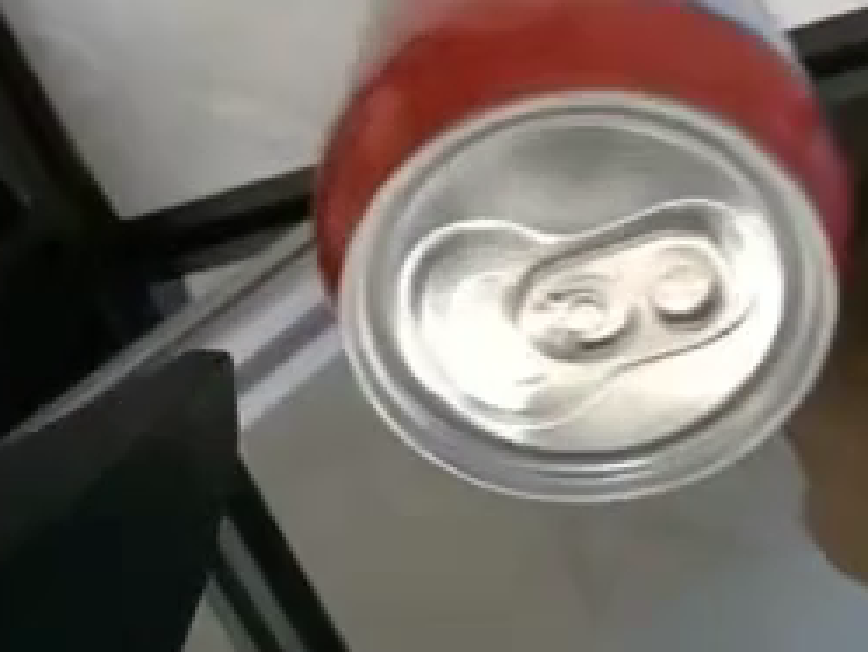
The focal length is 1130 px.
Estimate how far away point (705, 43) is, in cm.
13.6
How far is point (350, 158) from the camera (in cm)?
14.1
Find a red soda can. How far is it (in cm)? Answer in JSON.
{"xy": [583, 92], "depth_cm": 13.2}
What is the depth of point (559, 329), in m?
0.140
